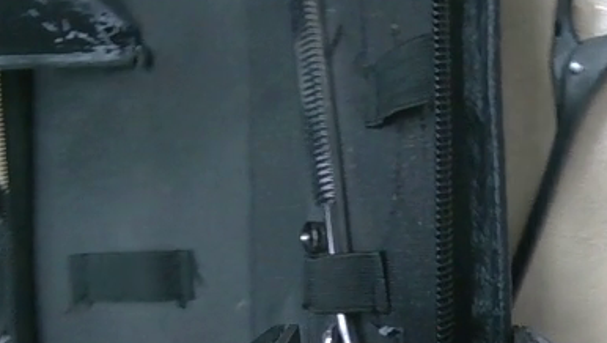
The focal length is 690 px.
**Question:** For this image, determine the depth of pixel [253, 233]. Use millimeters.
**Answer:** Close to 215 mm.

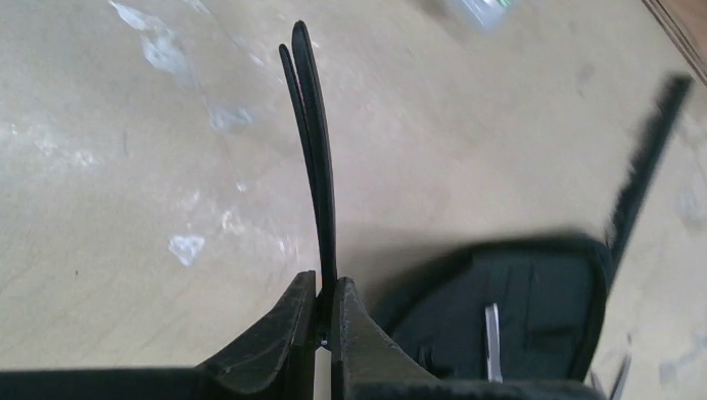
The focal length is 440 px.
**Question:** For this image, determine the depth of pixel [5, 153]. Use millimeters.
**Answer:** Close to 180 mm.

